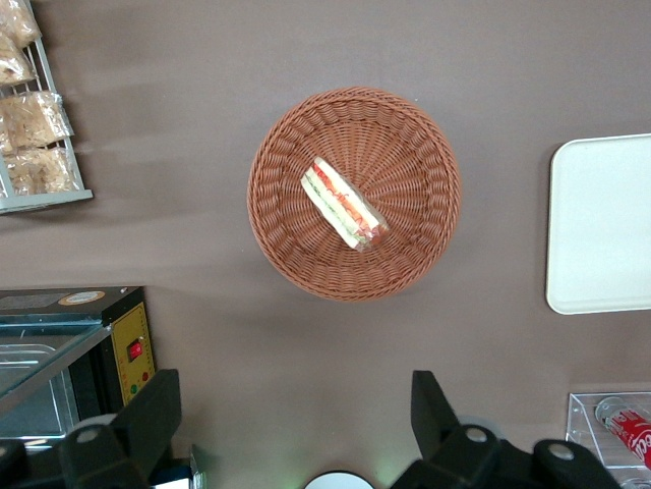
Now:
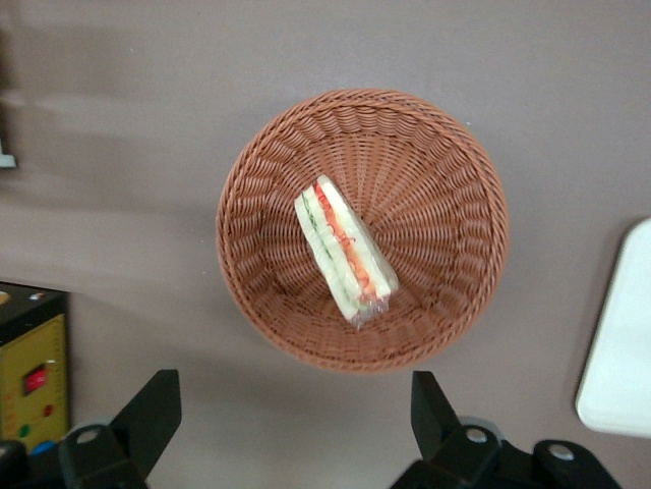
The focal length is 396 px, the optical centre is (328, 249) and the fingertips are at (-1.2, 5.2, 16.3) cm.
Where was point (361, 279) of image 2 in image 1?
[357, 219]
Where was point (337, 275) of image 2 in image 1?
[340, 221]
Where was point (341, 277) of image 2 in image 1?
[343, 221]
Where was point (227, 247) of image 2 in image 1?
[258, 222]
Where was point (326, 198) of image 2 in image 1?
[322, 172]
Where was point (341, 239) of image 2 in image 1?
[338, 197]
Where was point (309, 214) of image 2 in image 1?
[313, 186]
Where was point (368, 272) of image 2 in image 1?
[361, 213]
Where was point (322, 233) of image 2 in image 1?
[325, 196]
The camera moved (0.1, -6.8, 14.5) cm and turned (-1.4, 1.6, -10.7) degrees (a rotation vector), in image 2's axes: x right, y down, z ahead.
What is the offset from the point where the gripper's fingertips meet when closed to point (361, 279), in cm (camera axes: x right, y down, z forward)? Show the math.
In image 1: (357, 219)
Lens distortion: small
Corrected for the turn = (357, 219) rotated by (1.4, -1.6, 10.7) degrees = (352, 214)
Disparity in y = 214 - 279 = -65 px
Pixels from centre = 214 - 249 = -35 px
Depth = (focal length × move down - pixels from centre × move ahead) / disparity = (396 × (-6.8) - (-35) × 14.5) / (-65) = (-2692.8 - (-507.5)) / (-65) = -2185.3 / (-65) = 33.6 cm
Right of the camera = (x - centre x) × depth / focal length = (361 - 328) × 33.6 / 396 = 2.8 cm
Down from the camera = (y - centre y) × depth / focal length = (279 - 249) × 33.6 / 396 = 2.5 cm
From the fingertips = (right, down, depth) - fingertips = (2.8, 2.5, 33.6) - (-1.2, 5.2, 16.3) = (4.0, -2.7, 17.3) cm
Between the fingers? no
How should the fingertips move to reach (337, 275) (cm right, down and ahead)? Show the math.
In image 1: (340, 221)
Lens distortion: small
Corrected for the turn = (340, 221) rotated by (1.4, -1.6, 10.7) degrees = (335, 213)
Disparity in y = 213 - 275 = -62 px
Pixels from centre = 213 - 249 = -36 px
Depth = (focal length × move down - pixels from centre × move ahead) / disparity = (396 × (-6.8) - (-36) × 14.5) / (-62) = (-2692.8 - (-522)) / (-62) = -2170.8 / (-62) = 35.0 cm
Right of the camera = (x - centre x) × depth / focal length = (337 - 328) × 35.0 / 396 = 0.8 cm
Down from the camera = (y - centre y) × depth / focal length = (275 - 249) × 35.0 / 396 = 2.3 cm
From the fingertips = (right, down, depth) - fingertips = (0.8, 2.3, 35.0) - (-1.2, 5.2, 16.3) = (2.0, -2.9, 18.7) cm
Between the fingers? no
